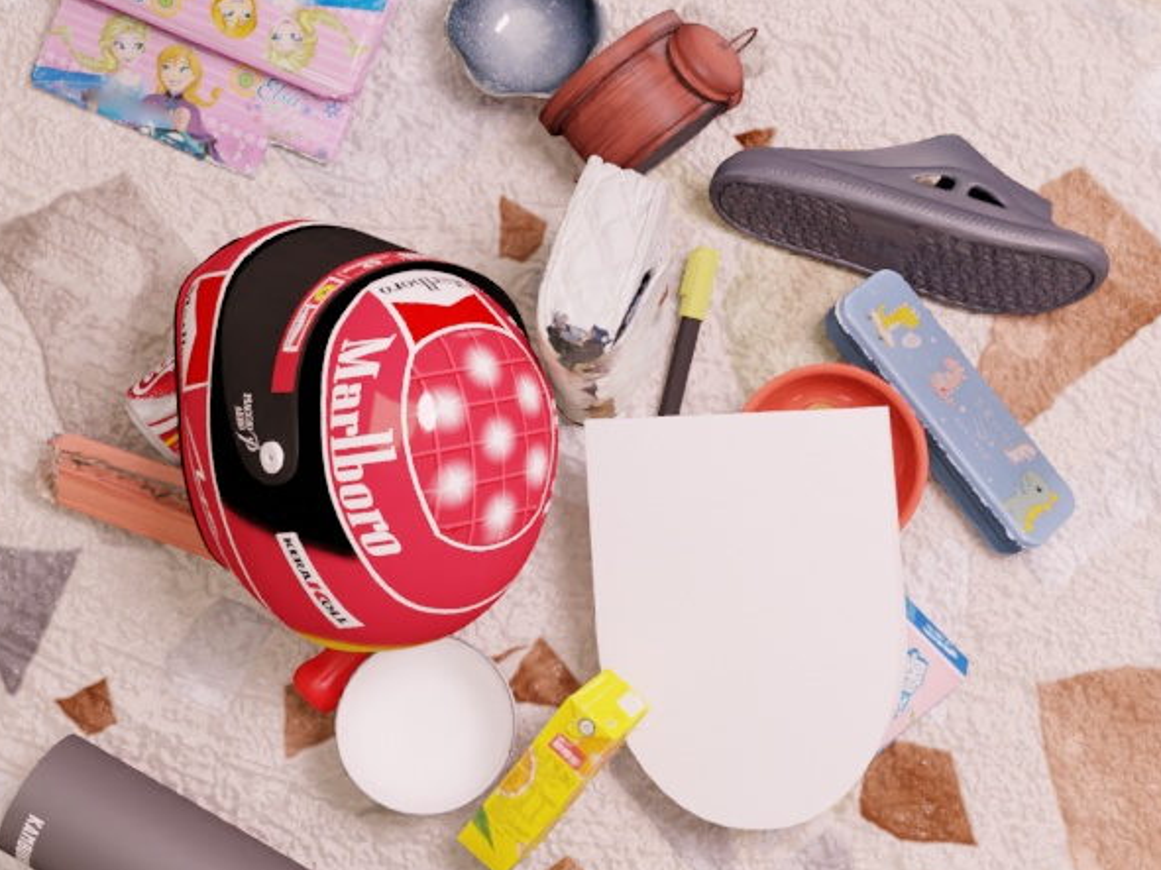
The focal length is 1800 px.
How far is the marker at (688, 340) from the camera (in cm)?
122.4
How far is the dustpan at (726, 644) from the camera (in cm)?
113.9
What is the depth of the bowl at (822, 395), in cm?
118.8
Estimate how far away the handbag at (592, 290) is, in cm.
114.1
